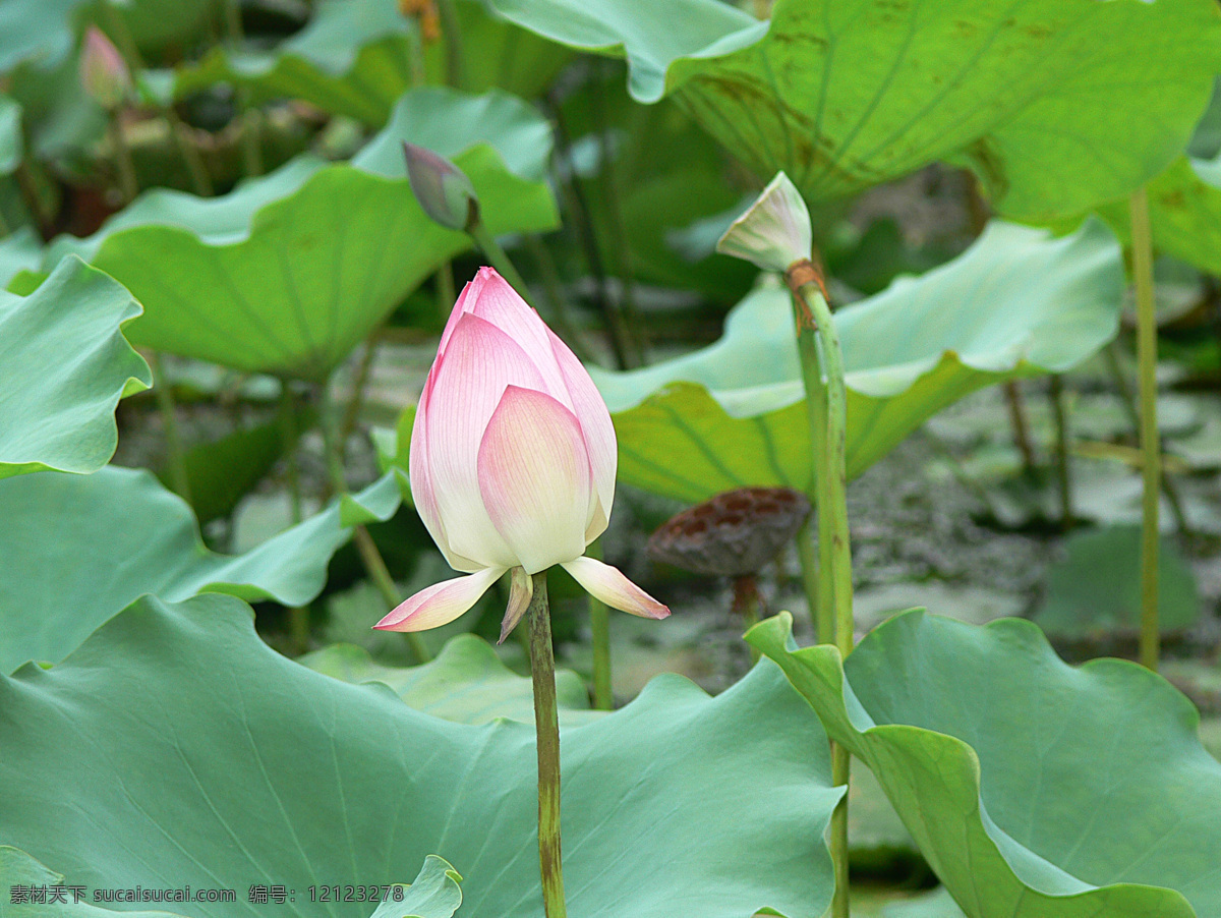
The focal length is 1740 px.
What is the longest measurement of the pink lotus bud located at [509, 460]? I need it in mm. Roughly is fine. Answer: I make the pink lotus bud located at [509, 460] about 107 mm.
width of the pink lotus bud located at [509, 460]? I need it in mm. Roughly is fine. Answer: roughly 71 mm
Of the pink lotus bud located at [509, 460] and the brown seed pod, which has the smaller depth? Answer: Should be the pink lotus bud.
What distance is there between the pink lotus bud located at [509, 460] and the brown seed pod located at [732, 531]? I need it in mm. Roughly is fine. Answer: It's about 372 mm.
